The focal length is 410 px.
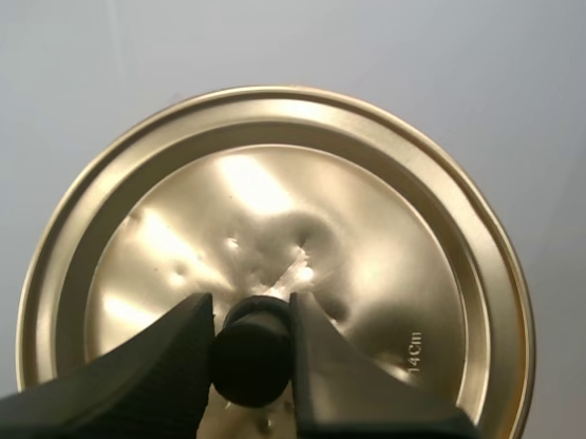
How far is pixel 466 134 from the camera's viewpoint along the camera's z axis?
0.41 metres

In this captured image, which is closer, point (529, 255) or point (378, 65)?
point (378, 65)

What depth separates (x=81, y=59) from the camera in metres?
0.41

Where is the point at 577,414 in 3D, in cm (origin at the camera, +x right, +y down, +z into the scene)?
(36.2, 24.8, 52.9)

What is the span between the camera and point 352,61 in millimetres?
376

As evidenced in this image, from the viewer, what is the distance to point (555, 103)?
0.41 m

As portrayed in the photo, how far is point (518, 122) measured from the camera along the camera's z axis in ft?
1.35

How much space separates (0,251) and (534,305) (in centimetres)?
58.9

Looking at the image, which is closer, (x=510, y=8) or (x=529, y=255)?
(x=510, y=8)

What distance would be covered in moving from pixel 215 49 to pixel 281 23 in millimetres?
69

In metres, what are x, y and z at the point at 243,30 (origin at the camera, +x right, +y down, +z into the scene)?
(-0.048, -0.185, 0.392)

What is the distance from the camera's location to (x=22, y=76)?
414 mm

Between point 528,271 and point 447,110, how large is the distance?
21.0cm

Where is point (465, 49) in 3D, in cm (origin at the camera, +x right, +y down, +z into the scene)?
(16.6, -16.4, 38.7)

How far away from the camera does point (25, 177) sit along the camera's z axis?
1.385ft

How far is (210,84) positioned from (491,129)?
0.933 feet

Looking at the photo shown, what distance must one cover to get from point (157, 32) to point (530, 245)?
1.488 ft

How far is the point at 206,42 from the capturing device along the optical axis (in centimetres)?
39.9

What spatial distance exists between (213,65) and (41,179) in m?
0.21

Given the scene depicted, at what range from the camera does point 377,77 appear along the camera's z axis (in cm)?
38.0
